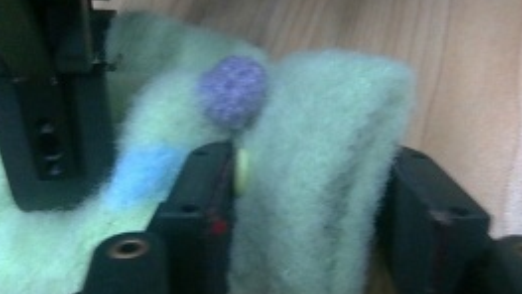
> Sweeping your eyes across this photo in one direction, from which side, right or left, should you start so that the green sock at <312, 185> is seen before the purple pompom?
right
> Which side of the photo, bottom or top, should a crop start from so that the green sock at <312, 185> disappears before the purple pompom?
bottom
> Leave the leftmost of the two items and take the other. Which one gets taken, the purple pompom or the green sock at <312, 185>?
the green sock
